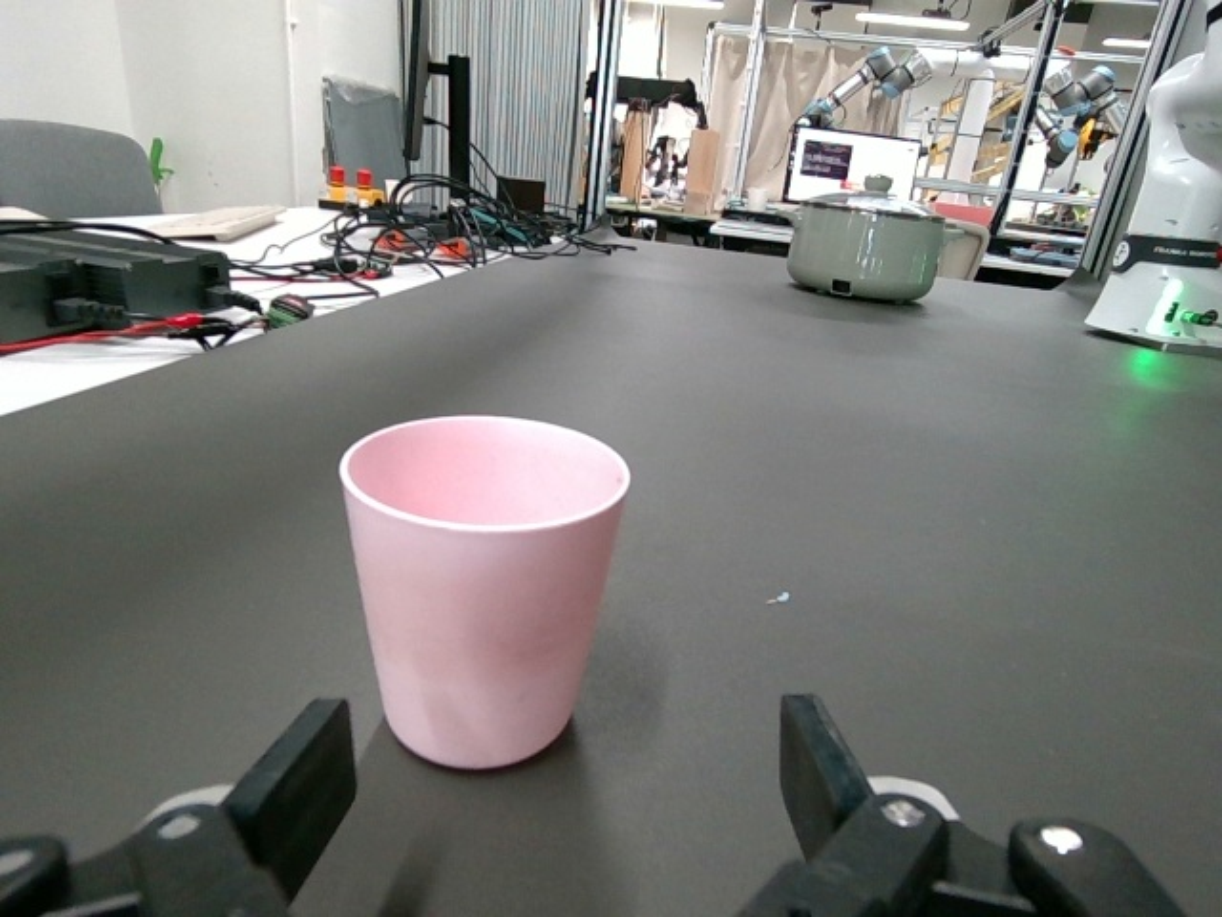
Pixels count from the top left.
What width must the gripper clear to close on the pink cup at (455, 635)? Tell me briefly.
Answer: Maybe 0.061 m.
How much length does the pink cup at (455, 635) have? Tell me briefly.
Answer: 0.100 m, roughly.
